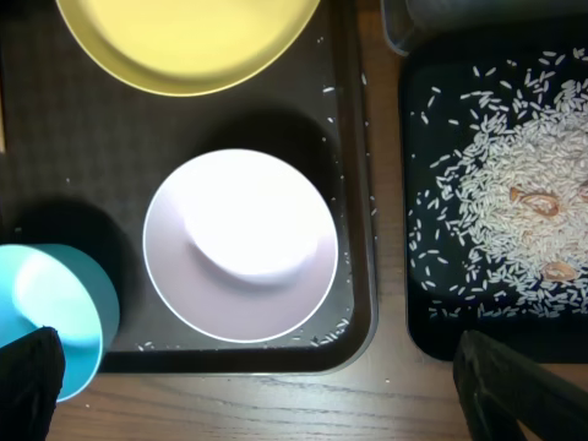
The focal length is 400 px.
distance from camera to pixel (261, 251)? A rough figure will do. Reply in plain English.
Somewhere near 279 mm.
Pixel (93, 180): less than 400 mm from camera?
yes
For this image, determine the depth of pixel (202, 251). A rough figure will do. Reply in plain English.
284 mm from the camera.
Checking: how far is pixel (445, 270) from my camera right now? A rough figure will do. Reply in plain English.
Estimated at 275 mm.
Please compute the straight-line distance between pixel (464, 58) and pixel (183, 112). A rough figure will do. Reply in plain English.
~182 mm
